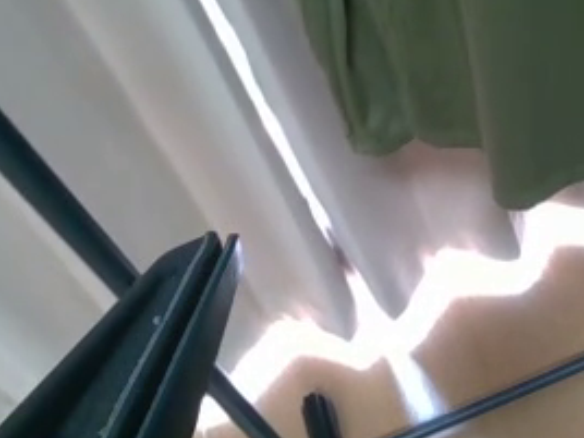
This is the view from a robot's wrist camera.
Along the camera's viewing axis, the spot at <338, 168> is 30.2 inches out.
A straight line from the spot at <334, 362> to the spot at <99, 114> would be 17.5 inches long.
Of the spot at <334, 362> and the spot at <286, 186>, the one in front from the camera's view is the spot at <286, 186>.
